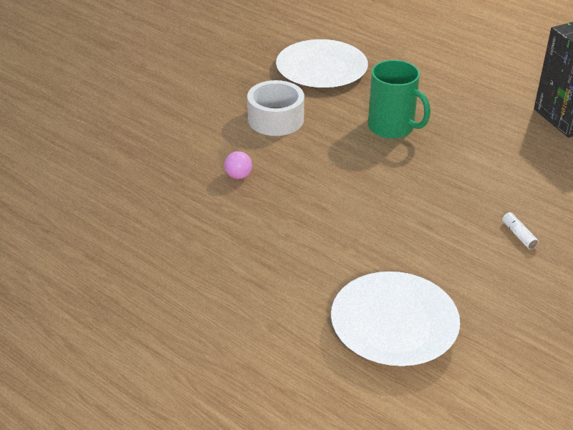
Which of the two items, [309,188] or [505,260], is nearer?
[505,260]

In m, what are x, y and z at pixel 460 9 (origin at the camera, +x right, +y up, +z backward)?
(0.351, 0.415, -1.864)

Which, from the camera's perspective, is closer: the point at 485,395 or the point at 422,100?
the point at 485,395

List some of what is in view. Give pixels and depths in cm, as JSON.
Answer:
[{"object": "battery", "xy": [520, 231], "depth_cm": 132.6}, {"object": "plate", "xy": [321, 63], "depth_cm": 169.7}]

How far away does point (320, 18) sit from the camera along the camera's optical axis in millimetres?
1832

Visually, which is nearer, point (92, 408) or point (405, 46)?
point (92, 408)

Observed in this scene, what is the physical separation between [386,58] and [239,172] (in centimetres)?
45.8

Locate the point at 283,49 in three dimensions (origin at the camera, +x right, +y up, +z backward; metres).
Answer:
(-0.005, 0.306, -1.710)

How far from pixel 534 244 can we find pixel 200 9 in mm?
884

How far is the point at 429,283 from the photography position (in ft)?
4.061

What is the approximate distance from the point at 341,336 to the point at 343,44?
0.736 meters

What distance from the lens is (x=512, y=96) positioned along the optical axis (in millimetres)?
1623

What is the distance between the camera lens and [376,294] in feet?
4.066

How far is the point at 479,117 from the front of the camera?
1.574m

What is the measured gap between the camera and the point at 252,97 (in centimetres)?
153.1

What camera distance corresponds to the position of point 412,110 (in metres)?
1.505

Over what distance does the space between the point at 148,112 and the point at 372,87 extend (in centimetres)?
38.5

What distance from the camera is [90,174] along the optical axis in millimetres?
1448
